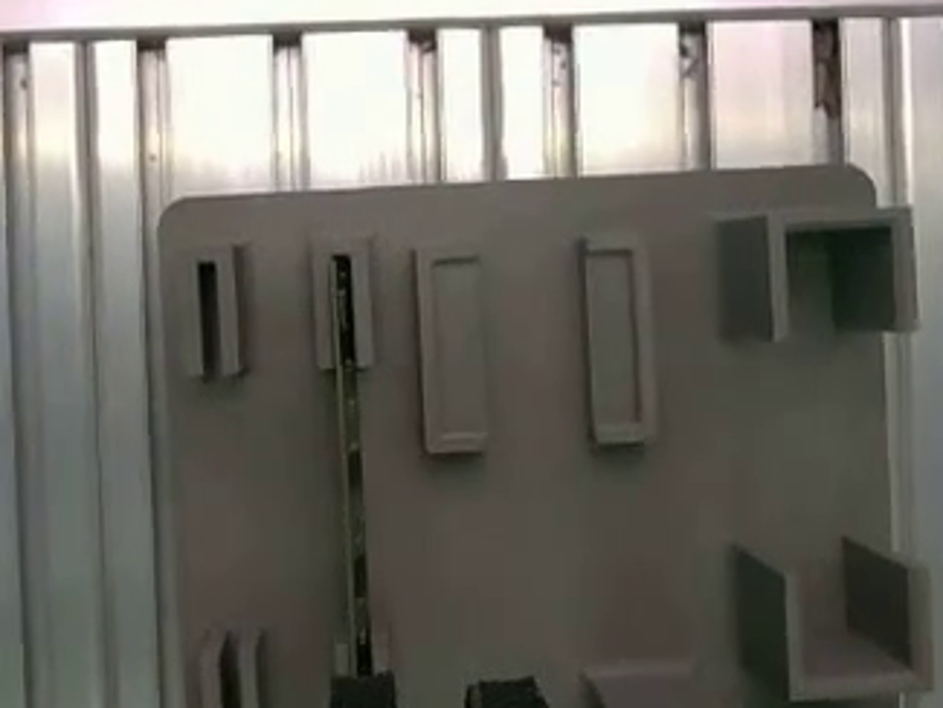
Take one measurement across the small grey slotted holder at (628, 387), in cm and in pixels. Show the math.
Physical size ~ 20.8 cm
Edges: (172, 573), (890, 536)
Size in the image = sqrt((890 - 172)**2 + (573 - 536)**2) = 719 px
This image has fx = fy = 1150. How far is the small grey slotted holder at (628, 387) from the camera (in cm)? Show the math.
Depth = focal length * physical size / size in the image = 1150 * 20.8 / 719 = 33.3 cm
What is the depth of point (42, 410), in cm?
33.8
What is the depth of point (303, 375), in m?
0.330
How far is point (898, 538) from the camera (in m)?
0.338
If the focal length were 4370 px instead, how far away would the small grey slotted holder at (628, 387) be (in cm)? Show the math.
Depth = focal length * physical size / size in the image = 4370 * 20.8 / 719 = 126.4 cm
